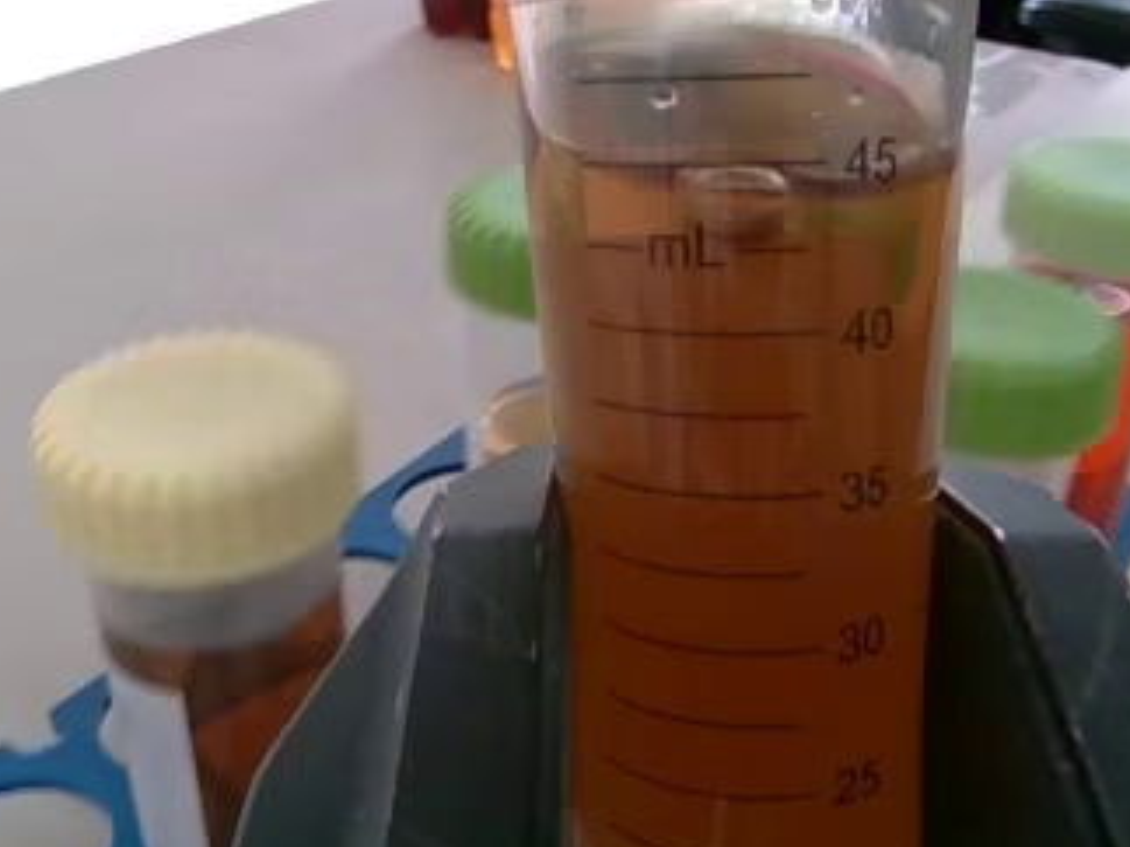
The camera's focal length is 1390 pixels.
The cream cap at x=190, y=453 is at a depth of 145 mm.
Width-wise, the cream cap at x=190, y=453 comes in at 35 mm.
